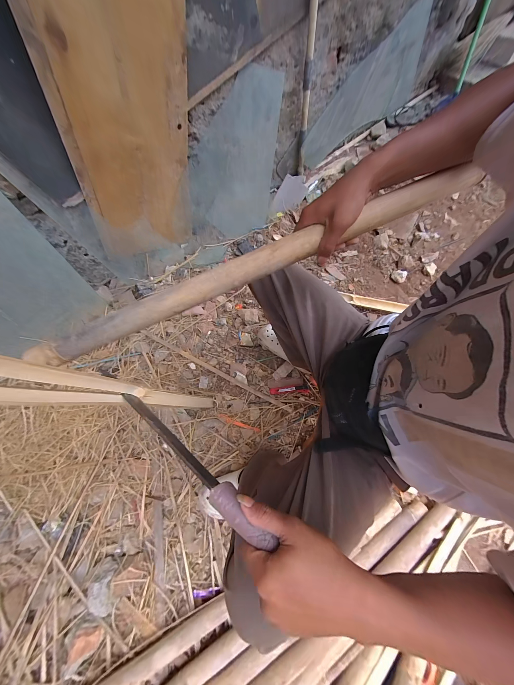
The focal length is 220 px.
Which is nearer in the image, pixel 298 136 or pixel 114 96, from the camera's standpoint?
pixel 114 96

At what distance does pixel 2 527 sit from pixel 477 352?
1258mm

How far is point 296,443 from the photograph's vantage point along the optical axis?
753mm

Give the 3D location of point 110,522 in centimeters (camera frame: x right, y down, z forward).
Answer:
(-45.0, 55.1, 67.2)

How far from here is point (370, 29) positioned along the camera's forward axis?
97.8 cm

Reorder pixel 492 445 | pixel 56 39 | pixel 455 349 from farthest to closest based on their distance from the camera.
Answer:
pixel 56 39
pixel 455 349
pixel 492 445

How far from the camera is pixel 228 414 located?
0.795 metres

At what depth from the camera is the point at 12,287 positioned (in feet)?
2.483

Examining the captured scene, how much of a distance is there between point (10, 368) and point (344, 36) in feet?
5.514

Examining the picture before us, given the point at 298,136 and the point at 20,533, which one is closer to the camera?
the point at 20,533

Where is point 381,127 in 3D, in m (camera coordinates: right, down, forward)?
(0.770, -1.335, 1.362)

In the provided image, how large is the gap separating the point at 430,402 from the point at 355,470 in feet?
0.654

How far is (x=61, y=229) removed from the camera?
832 millimetres

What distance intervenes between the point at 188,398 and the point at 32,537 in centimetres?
70.1

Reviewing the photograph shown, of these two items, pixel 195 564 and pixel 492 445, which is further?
pixel 195 564

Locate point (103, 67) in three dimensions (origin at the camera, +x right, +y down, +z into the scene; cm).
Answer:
(-42.0, -75.6, 60.2)

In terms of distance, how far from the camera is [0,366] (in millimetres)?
195

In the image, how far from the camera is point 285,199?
1147 millimetres

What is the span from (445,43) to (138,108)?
1789 millimetres

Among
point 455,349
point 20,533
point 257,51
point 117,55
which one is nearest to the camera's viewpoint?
point 455,349

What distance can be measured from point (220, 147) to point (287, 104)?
14.55 inches

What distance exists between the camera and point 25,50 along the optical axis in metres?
0.509

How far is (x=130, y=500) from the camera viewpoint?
68.9cm
